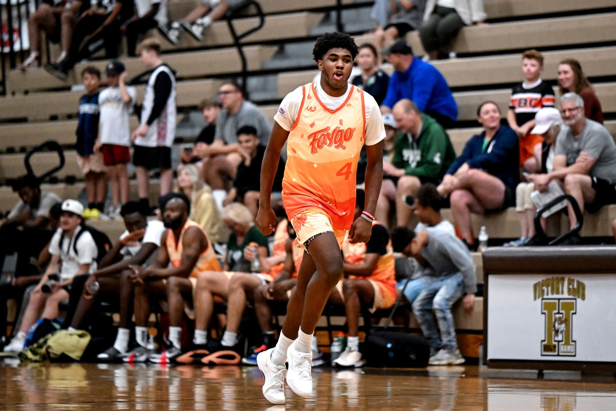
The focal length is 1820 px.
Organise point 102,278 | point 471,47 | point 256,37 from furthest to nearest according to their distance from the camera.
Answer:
point 256,37
point 471,47
point 102,278

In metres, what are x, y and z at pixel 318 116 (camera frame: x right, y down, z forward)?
(0.05, -0.47, 9.64)

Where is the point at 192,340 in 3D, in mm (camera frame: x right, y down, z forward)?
(-1100, 1286, 17375)

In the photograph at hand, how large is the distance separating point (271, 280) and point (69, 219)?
342cm

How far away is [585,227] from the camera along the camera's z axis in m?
16.2

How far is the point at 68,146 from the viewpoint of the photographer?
26.0 meters

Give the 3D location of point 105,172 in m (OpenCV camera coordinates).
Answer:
(-2.51, -0.40, 22.53)

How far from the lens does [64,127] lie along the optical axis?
25.5 metres

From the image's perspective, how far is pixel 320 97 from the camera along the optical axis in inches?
382

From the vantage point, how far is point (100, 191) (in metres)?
22.7

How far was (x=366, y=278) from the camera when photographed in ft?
51.7

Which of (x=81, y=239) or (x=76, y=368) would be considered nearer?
(x=76, y=368)

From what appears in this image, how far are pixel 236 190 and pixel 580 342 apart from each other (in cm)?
673

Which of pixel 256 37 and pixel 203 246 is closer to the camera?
pixel 203 246

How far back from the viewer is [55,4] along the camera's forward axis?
27.9 m

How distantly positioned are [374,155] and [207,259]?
7.65m

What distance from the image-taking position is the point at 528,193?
1627 centimetres

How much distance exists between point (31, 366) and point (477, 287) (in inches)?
160

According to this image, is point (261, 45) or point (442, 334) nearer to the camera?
point (442, 334)

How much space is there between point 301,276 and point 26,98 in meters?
17.6

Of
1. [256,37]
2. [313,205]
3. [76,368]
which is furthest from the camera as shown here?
[256,37]

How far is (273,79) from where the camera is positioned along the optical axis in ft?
78.9

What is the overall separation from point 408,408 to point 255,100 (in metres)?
15.4
